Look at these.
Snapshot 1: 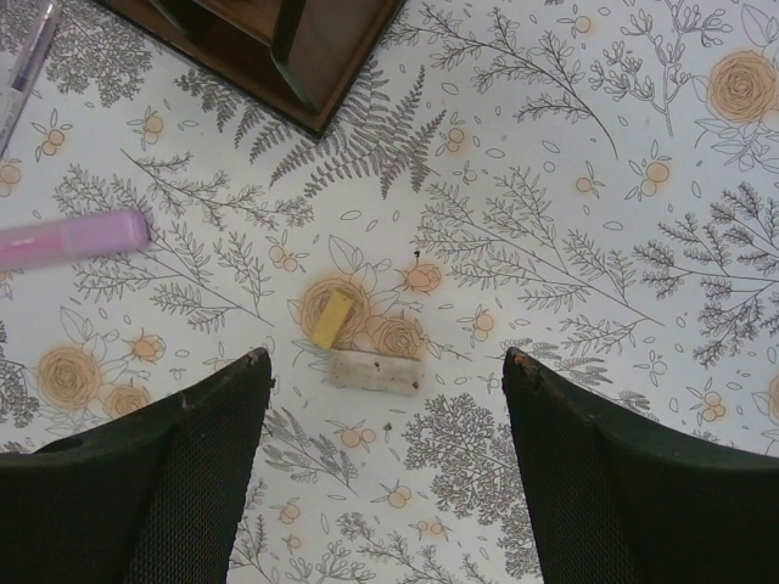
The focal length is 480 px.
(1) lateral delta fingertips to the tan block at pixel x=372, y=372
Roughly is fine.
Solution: left 9 mm
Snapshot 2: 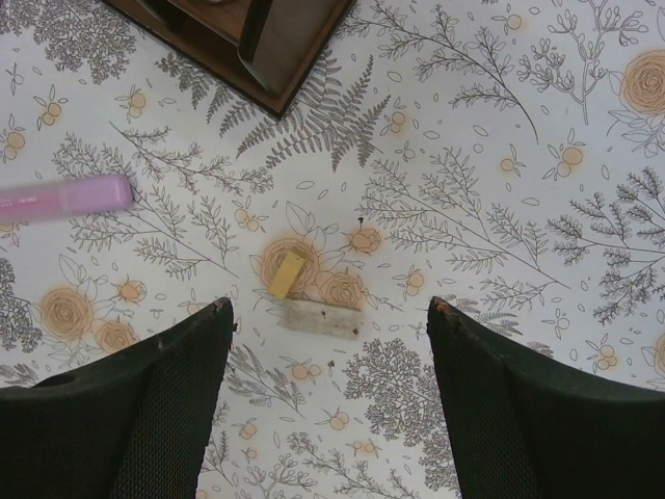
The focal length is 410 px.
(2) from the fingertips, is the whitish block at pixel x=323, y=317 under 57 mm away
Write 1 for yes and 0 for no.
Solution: 0
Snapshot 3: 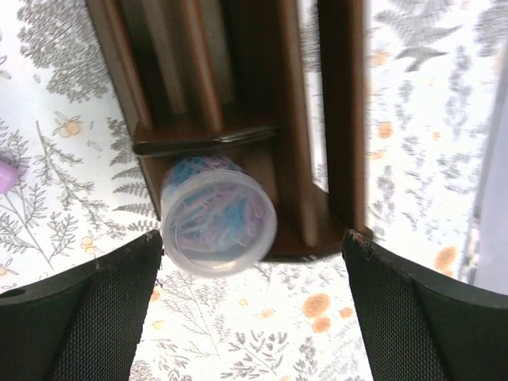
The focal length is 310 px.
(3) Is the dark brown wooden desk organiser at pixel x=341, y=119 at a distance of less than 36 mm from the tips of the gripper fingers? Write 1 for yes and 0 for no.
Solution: 0
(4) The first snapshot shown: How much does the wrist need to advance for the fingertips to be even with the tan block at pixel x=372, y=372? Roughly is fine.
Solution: approx. 63 mm
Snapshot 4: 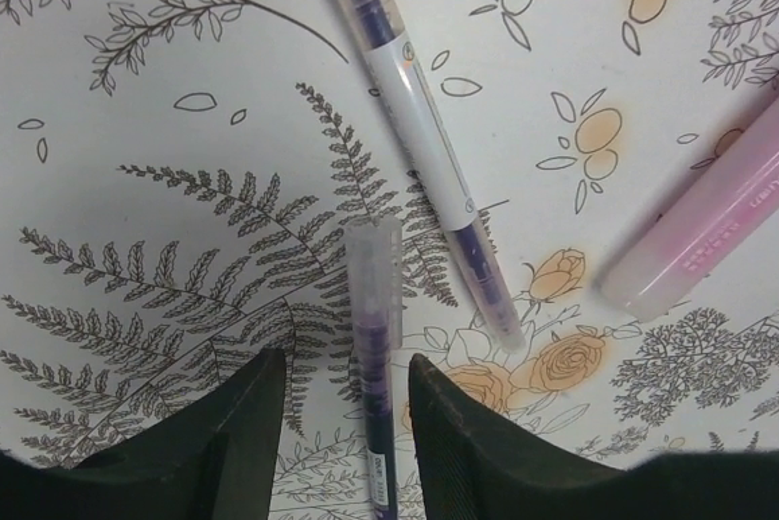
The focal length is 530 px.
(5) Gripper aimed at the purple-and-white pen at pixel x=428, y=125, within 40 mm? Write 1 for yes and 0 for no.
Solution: 0
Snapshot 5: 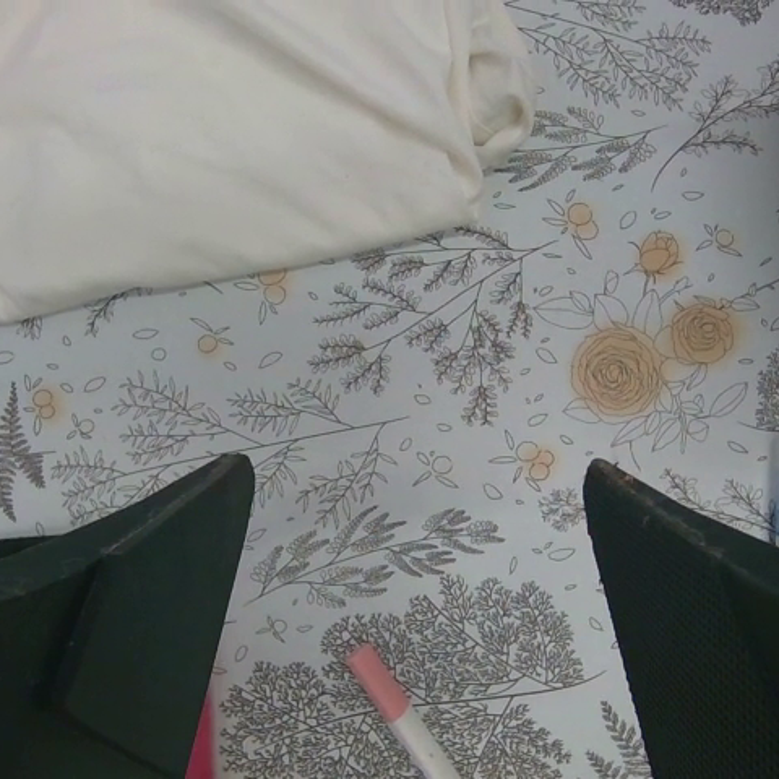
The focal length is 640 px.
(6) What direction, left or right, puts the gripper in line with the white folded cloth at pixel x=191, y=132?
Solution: left
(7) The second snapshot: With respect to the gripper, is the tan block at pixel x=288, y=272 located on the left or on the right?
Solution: left
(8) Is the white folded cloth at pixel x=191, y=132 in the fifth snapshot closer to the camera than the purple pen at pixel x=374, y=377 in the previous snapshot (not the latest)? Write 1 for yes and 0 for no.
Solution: 0
